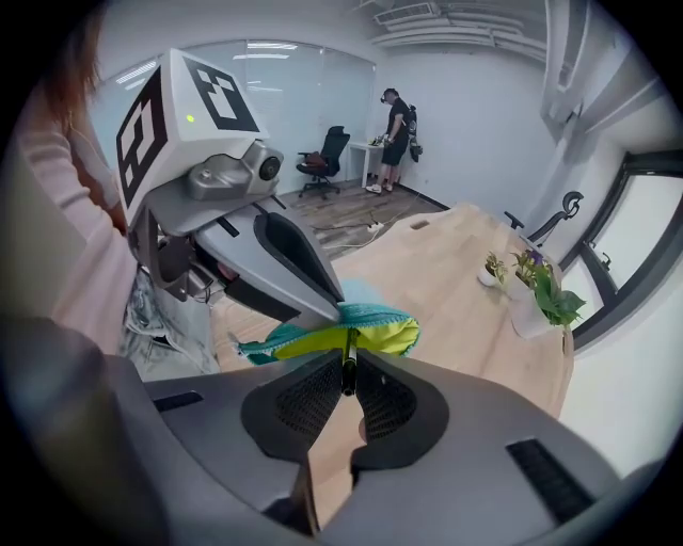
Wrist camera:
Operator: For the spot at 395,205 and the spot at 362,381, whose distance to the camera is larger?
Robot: The spot at 395,205.
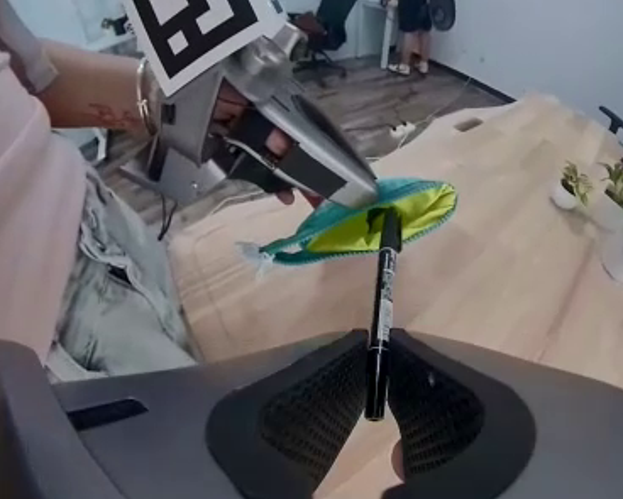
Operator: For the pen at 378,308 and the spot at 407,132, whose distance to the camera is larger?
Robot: The spot at 407,132.
